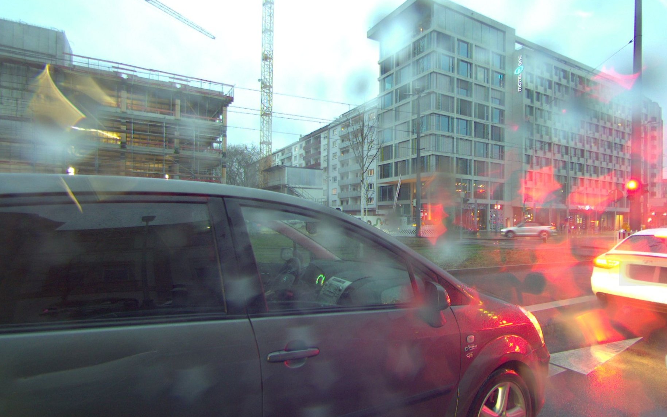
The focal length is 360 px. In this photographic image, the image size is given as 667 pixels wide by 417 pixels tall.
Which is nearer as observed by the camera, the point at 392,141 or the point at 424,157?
the point at 424,157

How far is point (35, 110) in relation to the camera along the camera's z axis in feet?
117

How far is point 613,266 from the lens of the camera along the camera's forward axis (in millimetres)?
5411

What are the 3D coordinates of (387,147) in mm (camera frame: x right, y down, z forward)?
(9767, -10490, 64461)

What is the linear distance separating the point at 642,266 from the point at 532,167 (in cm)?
6783

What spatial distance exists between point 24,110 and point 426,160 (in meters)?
49.1

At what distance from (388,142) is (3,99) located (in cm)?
5111

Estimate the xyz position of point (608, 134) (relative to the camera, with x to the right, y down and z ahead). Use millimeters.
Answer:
(60456, -15596, 78777)

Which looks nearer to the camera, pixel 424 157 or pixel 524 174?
pixel 424 157

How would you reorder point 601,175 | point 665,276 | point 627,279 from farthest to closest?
point 601,175
point 627,279
point 665,276

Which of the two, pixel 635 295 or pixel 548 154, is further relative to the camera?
pixel 548 154

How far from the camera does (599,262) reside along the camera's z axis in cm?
561

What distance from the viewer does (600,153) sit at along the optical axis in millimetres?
77814

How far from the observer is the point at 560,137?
69.4m

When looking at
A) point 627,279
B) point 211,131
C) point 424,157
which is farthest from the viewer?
point 424,157

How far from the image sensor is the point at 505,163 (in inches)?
2523

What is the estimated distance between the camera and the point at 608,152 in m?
78.9

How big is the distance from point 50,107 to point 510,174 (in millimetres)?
66521

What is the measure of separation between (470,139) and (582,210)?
125 feet

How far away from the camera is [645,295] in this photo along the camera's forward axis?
16.5 feet

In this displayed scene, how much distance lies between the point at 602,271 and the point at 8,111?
46.7m

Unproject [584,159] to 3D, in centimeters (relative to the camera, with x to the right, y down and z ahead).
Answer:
(5168, -964, 7378)

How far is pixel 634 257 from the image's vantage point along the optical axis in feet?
17.1
